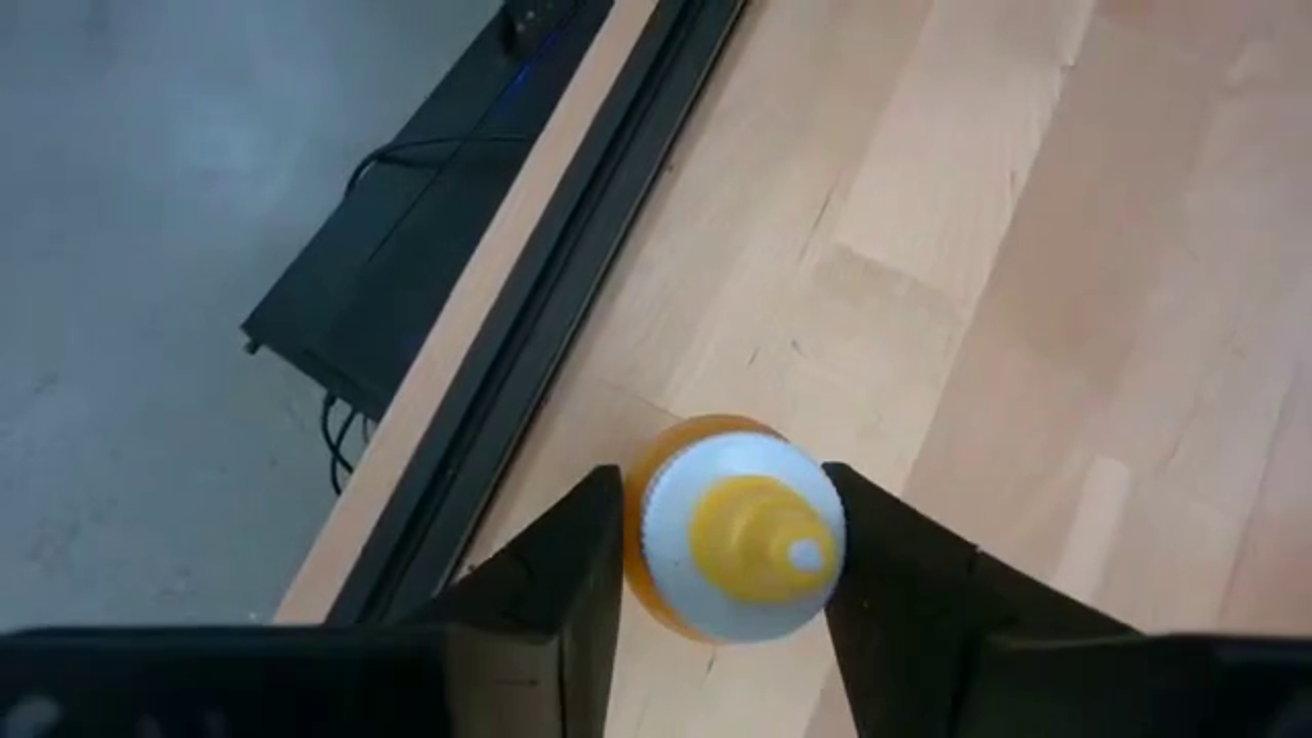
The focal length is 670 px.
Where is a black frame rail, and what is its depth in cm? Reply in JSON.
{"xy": [447, 482], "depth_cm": 16.7}
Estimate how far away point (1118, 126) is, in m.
0.208
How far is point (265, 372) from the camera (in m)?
0.988
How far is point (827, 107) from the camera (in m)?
0.203
